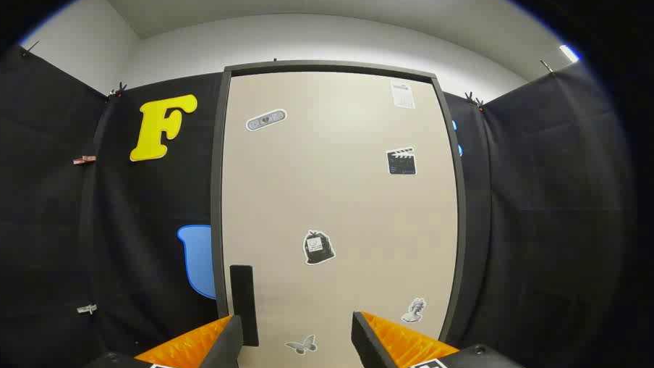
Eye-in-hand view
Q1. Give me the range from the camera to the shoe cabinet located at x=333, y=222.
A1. The camera sees the shoe cabinet located at x=333, y=222 at a depth of 32.8 centimetres.

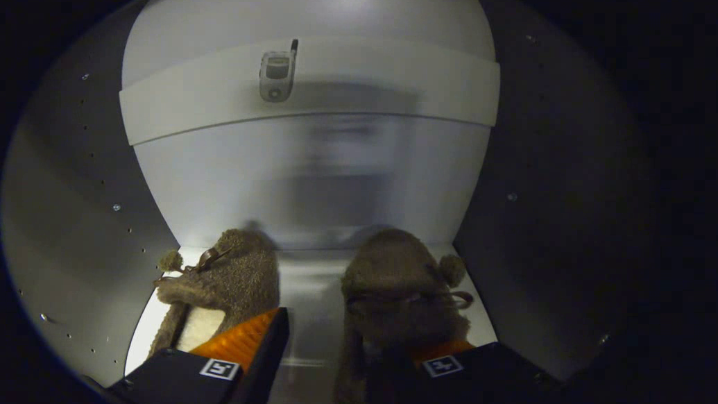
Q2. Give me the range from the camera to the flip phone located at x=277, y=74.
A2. The camera sees the flip phone located at x=277, y=74 at a depth of 12.4 centimetres.

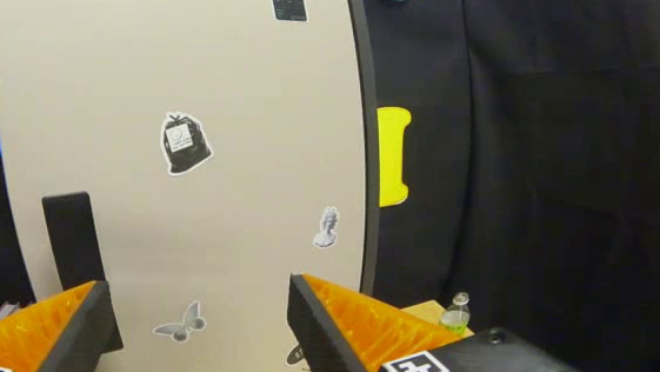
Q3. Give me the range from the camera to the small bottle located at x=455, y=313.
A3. The camera sees the small bottle located at x=455, y=313 at a depth of 71.5 centimetres.

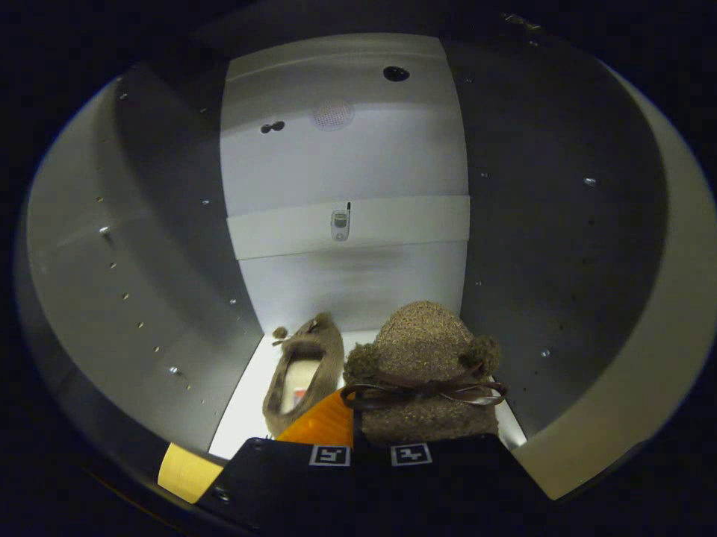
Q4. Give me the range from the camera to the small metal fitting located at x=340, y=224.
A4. The camera sees the small metal fitting located at x=340, y=224 at a depth of 31.0 centimetres.

